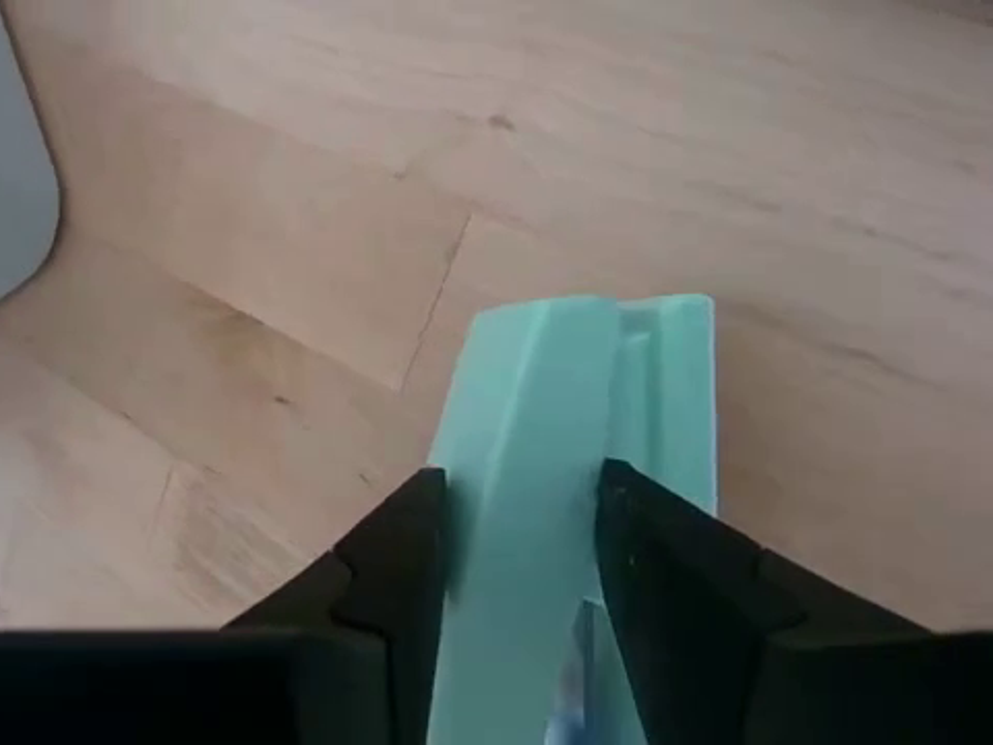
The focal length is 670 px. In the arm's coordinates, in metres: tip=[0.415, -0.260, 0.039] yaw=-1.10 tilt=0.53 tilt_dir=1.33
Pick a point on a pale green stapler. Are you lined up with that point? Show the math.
Pale green stapler: pixel (586, 448)
Where the gripper would land: (519, 489)
Error right in the image ≈ 0.010 m
Error up in the image ≈ 0.007 m
Image right, in the arm's axes = (cos(yaw), sin(yaw)) = (cos(-1.10), sin(-1.10)) = (0.454, -0.891)
Image up, in the arm's axes = (-sin(yaw), cos(yaw)) = (0.891, 0.454)
Move = error right · image right + error up · image up = 0.010 · (0.454, -0.891) + 0.007 · (0.891, 0.454) = (0.011, -0.006) m
Goal = tip + move = (0.415, -0.260) + (0.011, -0.006) = (0.426, -0.266) m
Length of the move = √(0.011² + (-0.006)²) = 0.013 m
Lined up (within 0.02 m)? 0.013 < 0.02, so yes
